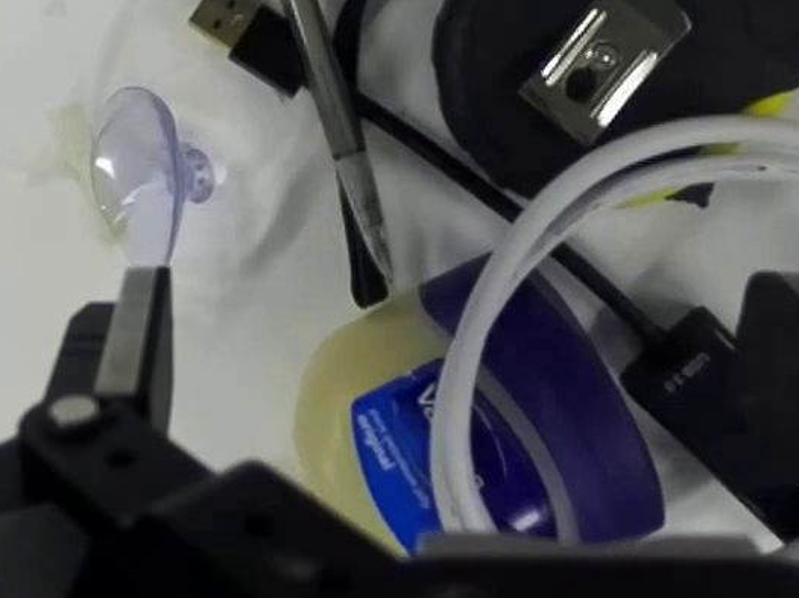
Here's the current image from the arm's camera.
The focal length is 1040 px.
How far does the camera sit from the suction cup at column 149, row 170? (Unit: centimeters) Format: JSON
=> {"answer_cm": 26.0}
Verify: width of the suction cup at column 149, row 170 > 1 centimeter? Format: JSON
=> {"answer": true}
